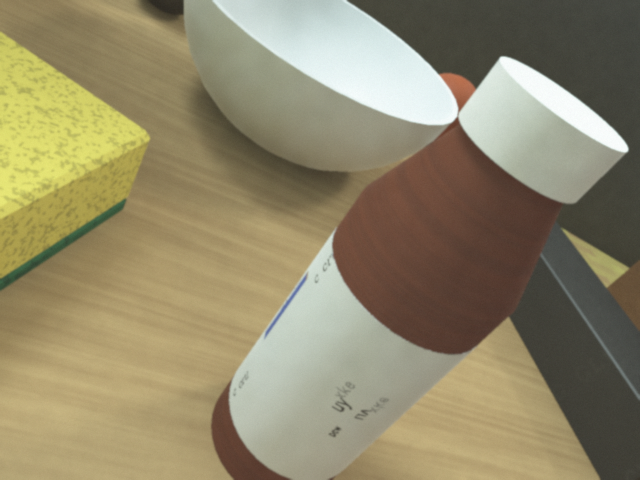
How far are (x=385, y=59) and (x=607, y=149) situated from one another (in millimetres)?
296

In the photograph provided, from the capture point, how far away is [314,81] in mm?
235

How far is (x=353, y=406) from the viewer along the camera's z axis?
0.130 metres

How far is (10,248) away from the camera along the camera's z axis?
0.154 m

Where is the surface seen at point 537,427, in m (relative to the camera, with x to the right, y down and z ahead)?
(0.099, 0.086, 0.248)

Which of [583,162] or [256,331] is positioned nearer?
[583,162]

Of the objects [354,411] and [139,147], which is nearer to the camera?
[354,411]

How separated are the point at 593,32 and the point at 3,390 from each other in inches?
107.81

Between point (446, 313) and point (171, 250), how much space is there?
134mm

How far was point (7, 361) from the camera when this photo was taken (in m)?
0.152

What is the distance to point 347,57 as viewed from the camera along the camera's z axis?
37.8 centimetres

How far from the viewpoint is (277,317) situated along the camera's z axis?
147 mm

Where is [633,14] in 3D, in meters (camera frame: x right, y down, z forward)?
(1.337, -0.962, 2.311)

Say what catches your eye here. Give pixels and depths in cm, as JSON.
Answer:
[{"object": "bowl", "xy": [306, 102], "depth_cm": 24.2}]

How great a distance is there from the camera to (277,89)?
0.793 feet

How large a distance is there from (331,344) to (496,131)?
0.193 feet

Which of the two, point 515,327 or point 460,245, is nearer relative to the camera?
point 460,245

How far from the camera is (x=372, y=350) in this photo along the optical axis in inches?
4.72
